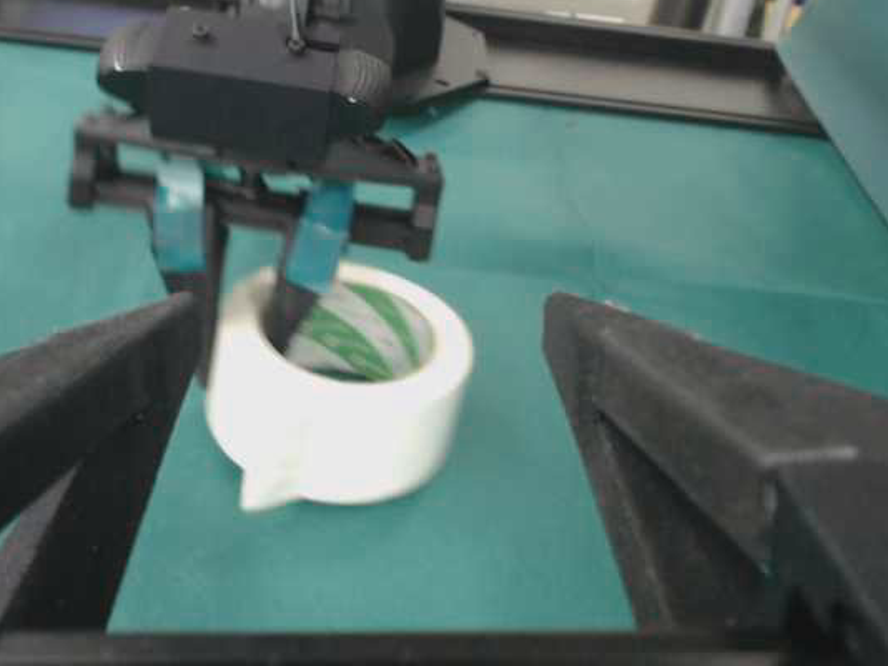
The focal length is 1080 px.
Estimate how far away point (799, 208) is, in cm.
71.4
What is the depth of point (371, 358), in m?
0.482
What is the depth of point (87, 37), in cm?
78.7
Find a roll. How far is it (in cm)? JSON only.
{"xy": [356, 437], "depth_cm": 39.8}
